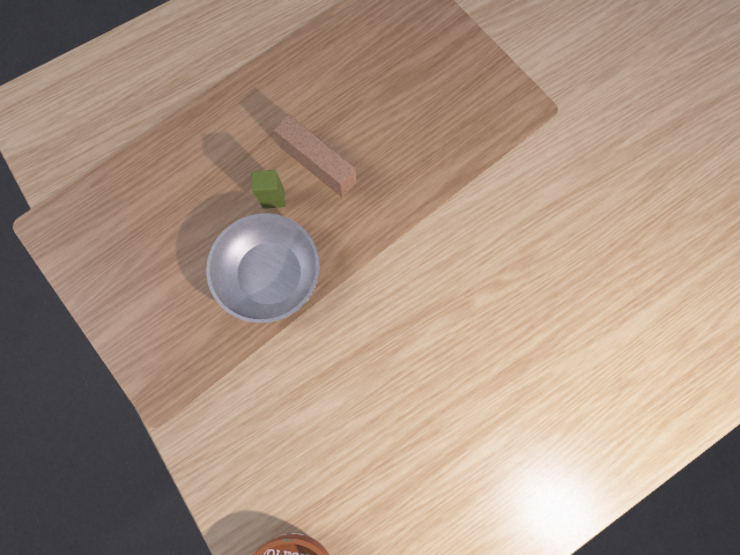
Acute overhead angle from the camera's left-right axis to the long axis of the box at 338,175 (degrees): 40 deg
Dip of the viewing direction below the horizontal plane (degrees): 78 deg
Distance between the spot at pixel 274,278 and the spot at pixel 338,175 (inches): 5 inches
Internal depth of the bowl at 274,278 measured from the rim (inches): 1 inch
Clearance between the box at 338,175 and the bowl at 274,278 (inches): 2 inches
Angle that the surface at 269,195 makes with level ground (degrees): 90 deg
